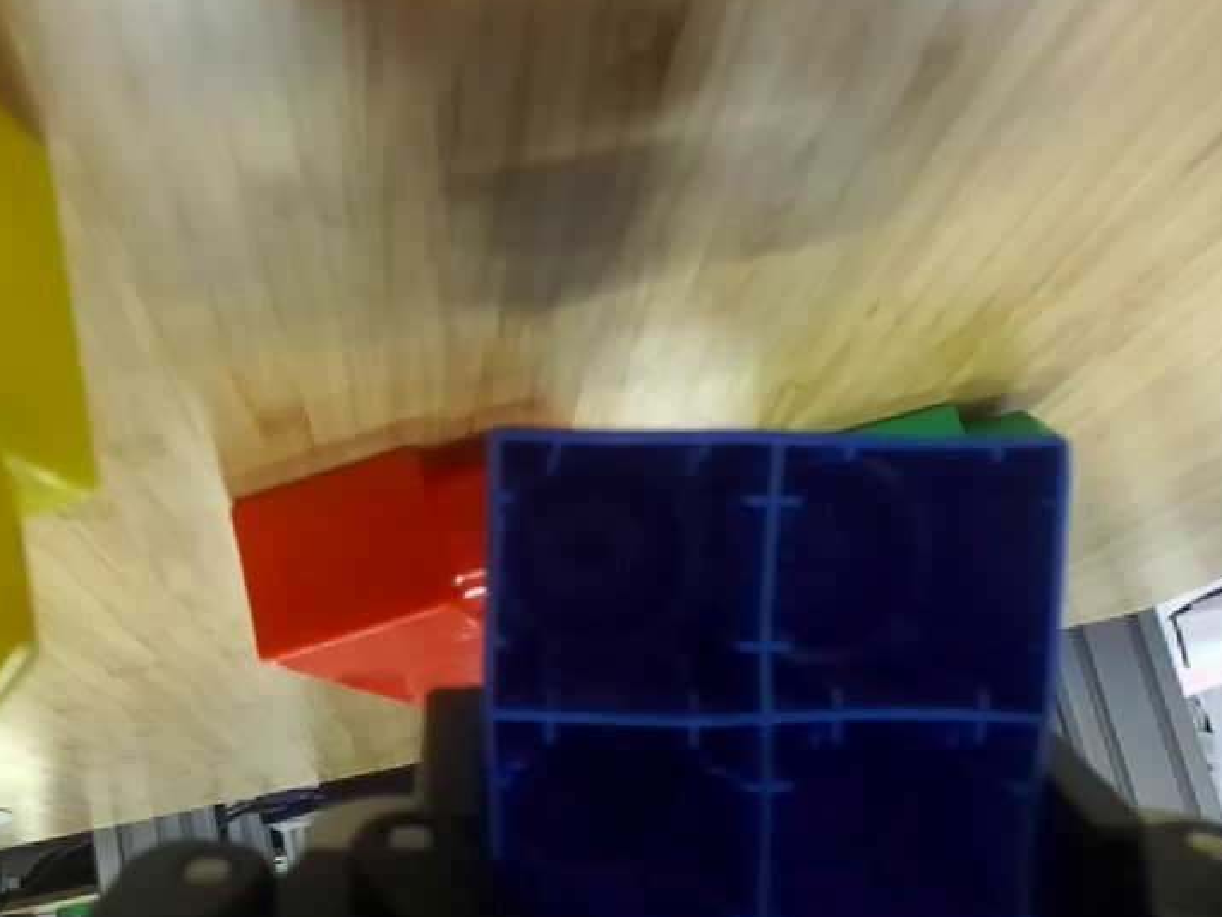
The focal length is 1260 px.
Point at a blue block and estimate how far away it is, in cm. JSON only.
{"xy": [776, 601], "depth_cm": 13.5}
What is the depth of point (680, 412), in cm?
23.7
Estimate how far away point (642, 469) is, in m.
0.136
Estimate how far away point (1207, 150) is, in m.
0.177
